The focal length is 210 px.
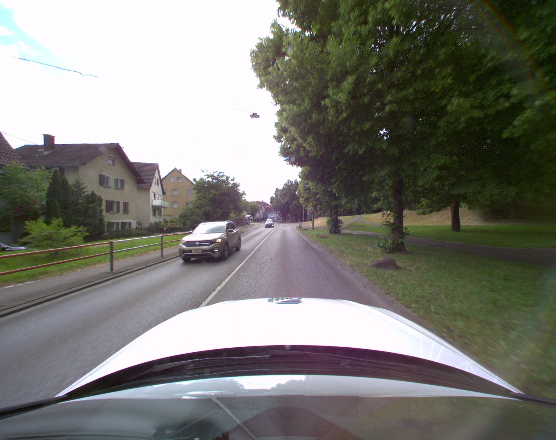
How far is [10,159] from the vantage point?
1488 centimetres

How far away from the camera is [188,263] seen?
25.3 feet

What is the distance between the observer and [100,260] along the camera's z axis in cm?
746

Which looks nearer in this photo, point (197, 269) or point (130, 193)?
point (197, 269)

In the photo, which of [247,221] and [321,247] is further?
[247,221]

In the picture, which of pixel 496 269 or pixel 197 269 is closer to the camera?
pixel 496 269

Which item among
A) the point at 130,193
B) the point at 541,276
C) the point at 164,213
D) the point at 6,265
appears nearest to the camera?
the point at 541,276

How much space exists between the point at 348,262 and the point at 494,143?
16.1ft

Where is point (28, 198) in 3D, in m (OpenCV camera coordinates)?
(-17.20, -1.35, 14.11)

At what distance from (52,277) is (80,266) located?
42.6 inches

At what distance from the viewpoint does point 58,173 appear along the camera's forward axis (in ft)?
52.3

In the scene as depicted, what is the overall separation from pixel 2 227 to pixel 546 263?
28.4 meters

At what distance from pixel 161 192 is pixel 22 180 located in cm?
2481

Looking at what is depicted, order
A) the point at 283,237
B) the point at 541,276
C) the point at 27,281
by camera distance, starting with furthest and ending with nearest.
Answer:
the point at 283,237
the point at 27,281
the point at 541,276

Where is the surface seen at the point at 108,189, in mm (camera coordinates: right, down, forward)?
(-18833, -3131, 22583)

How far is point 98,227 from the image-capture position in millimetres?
18559

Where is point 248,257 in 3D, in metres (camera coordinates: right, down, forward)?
(-1.40, 1.55, 8.58)

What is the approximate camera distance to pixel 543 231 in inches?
607

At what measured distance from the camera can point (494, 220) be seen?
25.0 m

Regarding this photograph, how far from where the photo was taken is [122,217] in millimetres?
24444

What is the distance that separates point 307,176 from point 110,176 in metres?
23.5

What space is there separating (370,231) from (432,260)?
17436 millimetres

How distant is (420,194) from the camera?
11542mm
